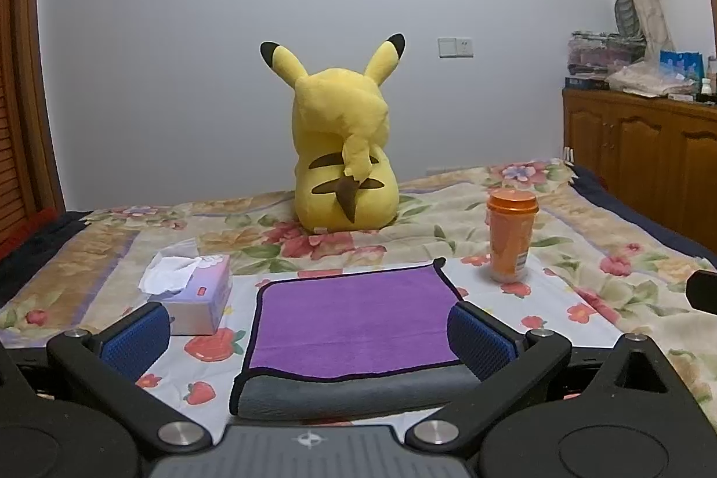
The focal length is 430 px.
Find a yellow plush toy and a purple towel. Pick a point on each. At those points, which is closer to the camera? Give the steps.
Yellow plush toy: pixel (344, 177), depth ≈ 88.8 cm
Purple towel: pixel (373, 324), depth ≈ 55.0 cm
Compare the depths: 55.0 < 88.8
Closer to the camera: purple towel
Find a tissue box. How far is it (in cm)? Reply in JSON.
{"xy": [196, 311], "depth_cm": 54.6}
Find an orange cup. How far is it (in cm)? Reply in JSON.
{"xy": [511, 209], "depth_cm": 58.6}
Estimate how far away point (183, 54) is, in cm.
179.1
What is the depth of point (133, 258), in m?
0.848
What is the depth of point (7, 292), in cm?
63.4
